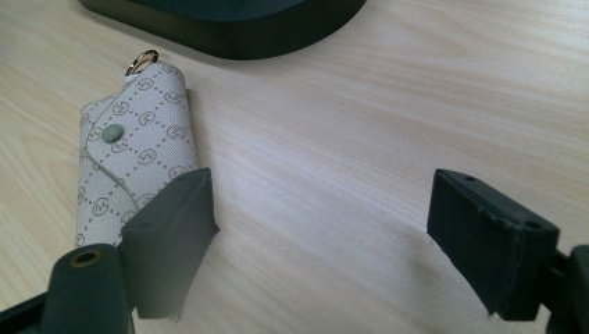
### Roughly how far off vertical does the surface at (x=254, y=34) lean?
about 2 degrees

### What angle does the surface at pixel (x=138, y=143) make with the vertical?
about 82 degrees

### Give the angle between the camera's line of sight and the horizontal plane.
about 61 degrees

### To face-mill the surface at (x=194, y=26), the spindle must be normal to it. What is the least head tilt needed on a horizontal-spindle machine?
about 2 degrees

